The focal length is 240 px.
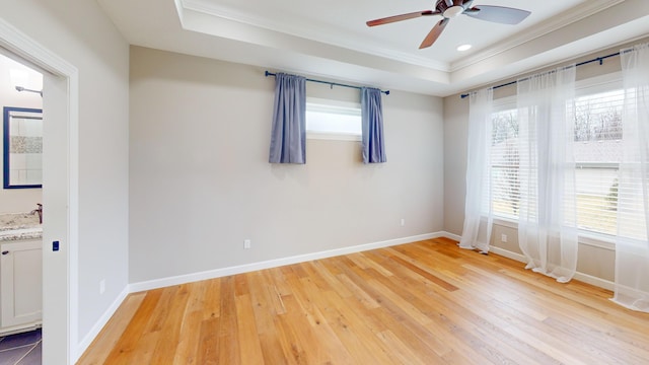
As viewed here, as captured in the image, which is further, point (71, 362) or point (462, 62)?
point (462, 62)

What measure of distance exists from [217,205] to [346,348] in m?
2.06

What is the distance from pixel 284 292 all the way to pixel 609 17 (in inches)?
160

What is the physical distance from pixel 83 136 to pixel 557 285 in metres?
4.72

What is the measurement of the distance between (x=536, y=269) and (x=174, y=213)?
4.49 m

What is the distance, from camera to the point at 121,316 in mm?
2152

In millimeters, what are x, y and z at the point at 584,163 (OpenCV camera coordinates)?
(3000, -216, 2781)

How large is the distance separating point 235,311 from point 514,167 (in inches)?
158

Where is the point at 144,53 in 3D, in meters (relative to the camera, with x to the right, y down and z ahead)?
(-1.91, -1.37, 2.56)

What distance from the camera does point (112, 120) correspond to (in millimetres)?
2156

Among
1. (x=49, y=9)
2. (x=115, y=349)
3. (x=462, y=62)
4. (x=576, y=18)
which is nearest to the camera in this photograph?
(x=49, y=9)

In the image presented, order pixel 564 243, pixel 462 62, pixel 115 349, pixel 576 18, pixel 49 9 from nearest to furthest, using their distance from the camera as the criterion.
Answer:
pixel 49 9 < pixel 115 349 < pixel 576 18 < pixel 564 243 < pixel 462 62

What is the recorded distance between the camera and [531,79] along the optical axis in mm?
3148

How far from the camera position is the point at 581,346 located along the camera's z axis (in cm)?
179

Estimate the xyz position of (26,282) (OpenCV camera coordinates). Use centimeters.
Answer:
(-243, 82, 197)

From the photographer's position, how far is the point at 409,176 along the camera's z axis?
4.23 metres

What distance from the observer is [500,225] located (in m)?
3.67

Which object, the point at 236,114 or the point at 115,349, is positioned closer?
the point at 115,349

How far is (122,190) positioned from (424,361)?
9.90 feet

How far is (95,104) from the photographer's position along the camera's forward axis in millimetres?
1889

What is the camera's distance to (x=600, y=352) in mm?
1735

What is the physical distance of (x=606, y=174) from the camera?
2.63 meters

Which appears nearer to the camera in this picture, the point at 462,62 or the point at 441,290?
the point at 441,290
